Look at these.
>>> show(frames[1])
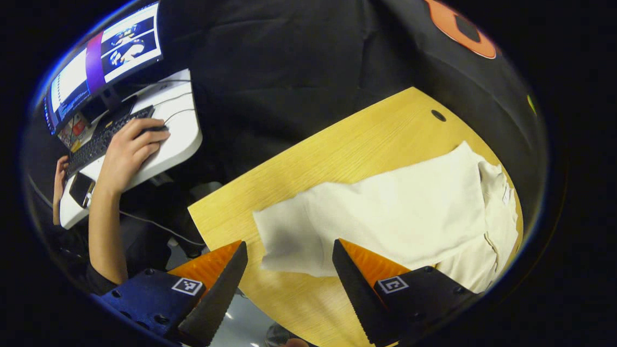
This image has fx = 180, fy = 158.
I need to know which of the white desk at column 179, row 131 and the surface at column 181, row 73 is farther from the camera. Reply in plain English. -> The more distant is the surface at column 181, row 73.
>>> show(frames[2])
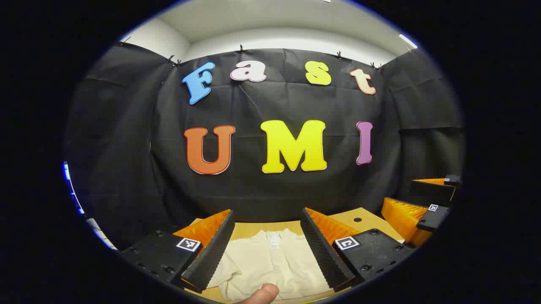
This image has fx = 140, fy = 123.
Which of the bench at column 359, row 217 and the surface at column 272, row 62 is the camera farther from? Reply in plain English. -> the surface at column 272, row 62
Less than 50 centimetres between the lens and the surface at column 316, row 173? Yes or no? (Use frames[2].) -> No.
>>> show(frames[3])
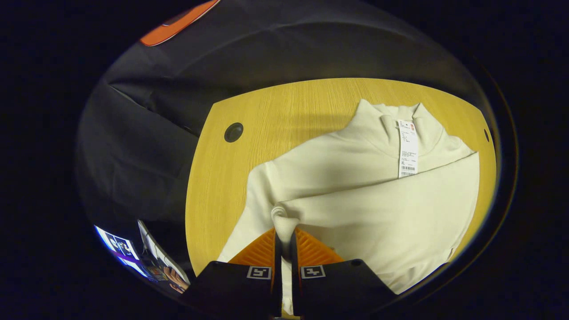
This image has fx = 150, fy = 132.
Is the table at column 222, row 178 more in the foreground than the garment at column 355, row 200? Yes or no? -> No.
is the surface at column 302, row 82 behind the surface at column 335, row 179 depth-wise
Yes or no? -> Yes.
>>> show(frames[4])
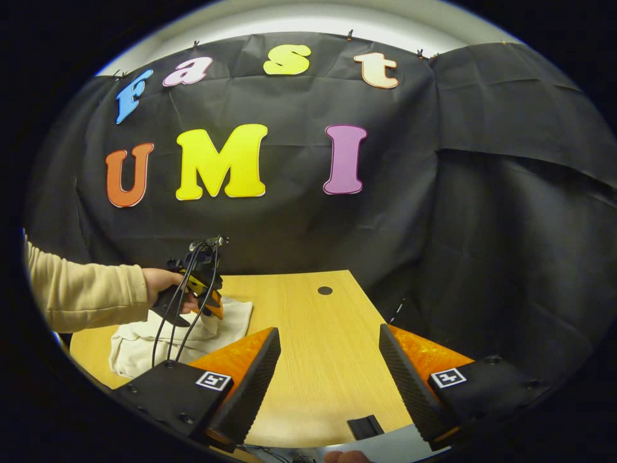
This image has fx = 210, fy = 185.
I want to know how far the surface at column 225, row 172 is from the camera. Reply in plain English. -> 73.7 centimetres from the camera.
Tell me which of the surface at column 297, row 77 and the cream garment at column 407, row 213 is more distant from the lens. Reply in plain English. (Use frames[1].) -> The surface at column 297, row 77, by depth.
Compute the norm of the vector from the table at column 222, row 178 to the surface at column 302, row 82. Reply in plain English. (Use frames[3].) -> Somewhere around 32.1 centimetres.
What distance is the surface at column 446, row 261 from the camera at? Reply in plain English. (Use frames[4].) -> It's 71.2 centimetres away.
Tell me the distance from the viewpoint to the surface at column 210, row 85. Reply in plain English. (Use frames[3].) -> Approximately 32.5 centimetres.
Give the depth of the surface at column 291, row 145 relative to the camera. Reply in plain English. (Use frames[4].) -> Looks like 74.8 centimetres.
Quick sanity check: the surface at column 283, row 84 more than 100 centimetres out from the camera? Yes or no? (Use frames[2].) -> No.
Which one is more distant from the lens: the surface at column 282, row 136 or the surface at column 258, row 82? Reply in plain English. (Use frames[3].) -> My answer is the surface at column 258, row 82.
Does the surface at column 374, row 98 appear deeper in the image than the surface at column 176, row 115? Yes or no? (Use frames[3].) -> No.
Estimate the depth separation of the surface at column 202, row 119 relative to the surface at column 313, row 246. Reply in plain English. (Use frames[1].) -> By about 42.3 centimetres.
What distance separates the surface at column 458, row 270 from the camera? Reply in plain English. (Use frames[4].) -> I'd estimate 64.5 centimetres.
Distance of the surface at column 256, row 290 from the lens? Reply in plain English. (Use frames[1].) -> It's 13.3 centimetres away.
